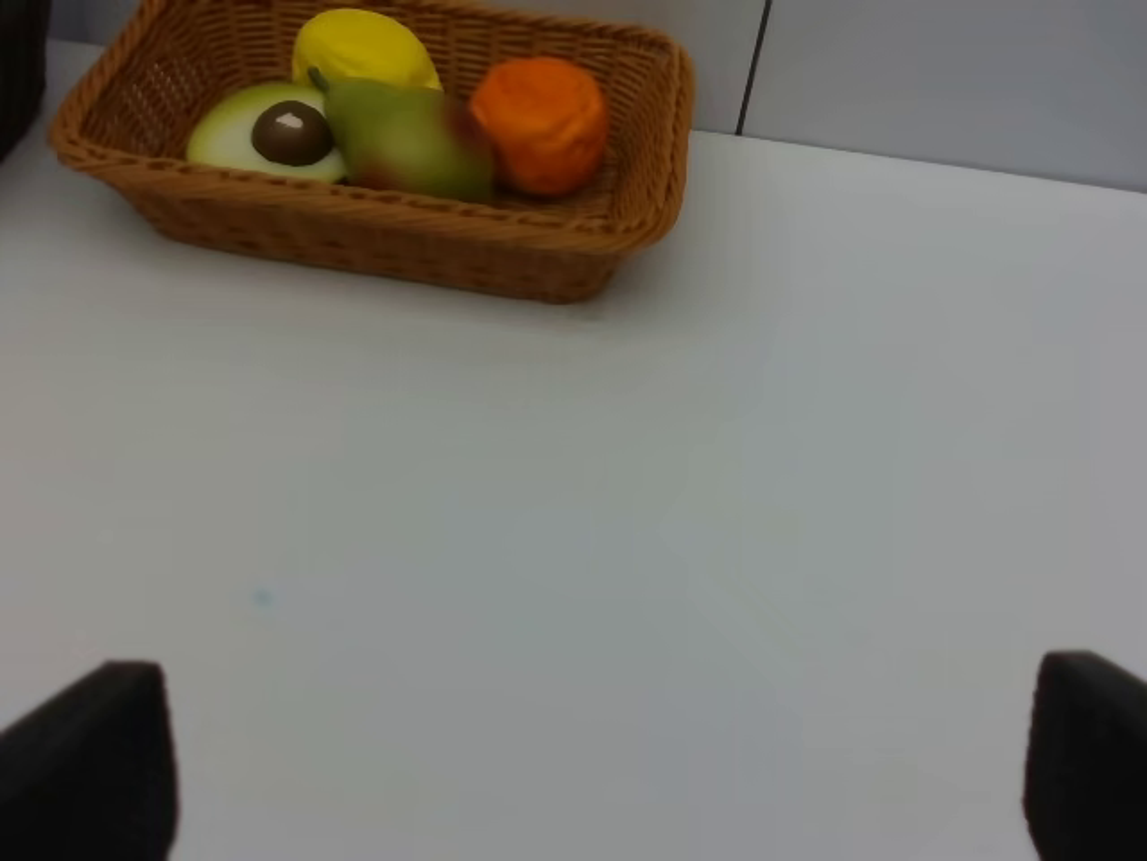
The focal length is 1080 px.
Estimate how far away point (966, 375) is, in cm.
54.3
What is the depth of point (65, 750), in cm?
9.6
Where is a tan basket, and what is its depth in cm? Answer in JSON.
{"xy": [185, 52], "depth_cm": 59.8}
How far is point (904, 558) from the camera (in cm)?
46.2
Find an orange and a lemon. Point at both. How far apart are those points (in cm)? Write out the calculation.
Orange: pixel (540, 106), depth ≈ 55.0 cm
Lemon: pixel (348, 43), depth ≈ 56.0 cm
Difference in the image plane ≈ 10.5 cm
Depth difference = 56.0 - 55.0 = 1.0 cm
Straight-line distance = √(difference in the image plane² + depth difference²) = √(10.5² + 1.0²) = 10.5 cm
